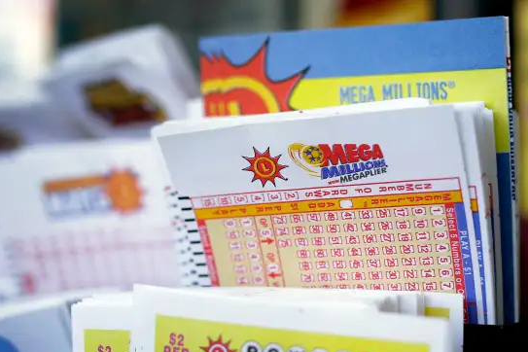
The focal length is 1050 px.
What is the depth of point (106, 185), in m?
0.414
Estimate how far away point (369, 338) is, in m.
0.265
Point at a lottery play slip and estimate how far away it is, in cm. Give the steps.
Location: (330, 201)
Opposite edges: (175, 187), (470, 216)
Apparent size = sqrt((470 - 175)**2 + (216 - 187)**2) = 296 px
True size ~ 8.2 cm
Depth = focal length * true size / apparent size = 1050 * 8.2 / 296 = 29.1 cm
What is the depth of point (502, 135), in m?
0.293
